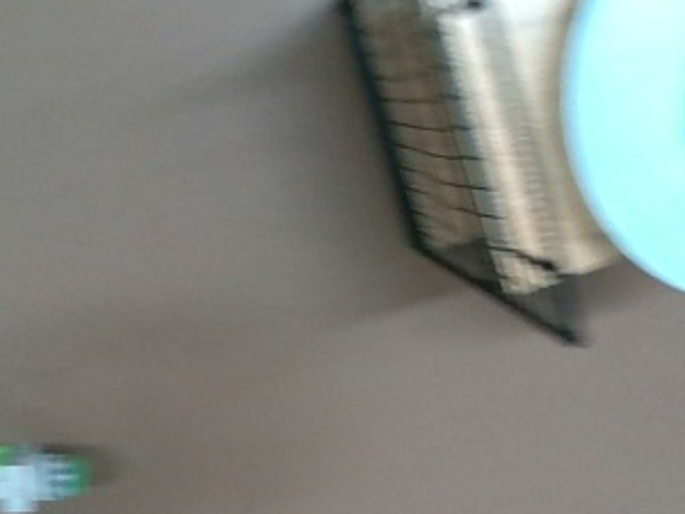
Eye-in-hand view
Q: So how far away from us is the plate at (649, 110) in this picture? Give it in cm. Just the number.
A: 38.3
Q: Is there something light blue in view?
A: Yes, at the right edge.
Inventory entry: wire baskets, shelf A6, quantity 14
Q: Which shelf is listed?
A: Shelf A6
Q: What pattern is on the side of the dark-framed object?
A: Thin dark lines run across it in a row, like wires.
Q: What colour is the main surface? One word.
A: Grey
